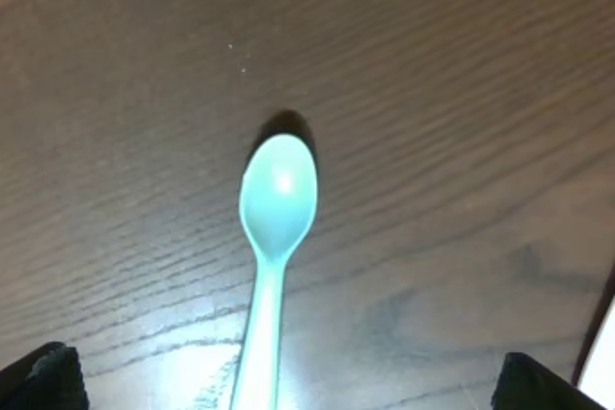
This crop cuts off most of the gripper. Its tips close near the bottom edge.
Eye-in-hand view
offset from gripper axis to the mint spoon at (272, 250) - 0.4 centimeters left, 6.0 centimeters down.
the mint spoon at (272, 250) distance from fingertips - 15.7 centimeters.
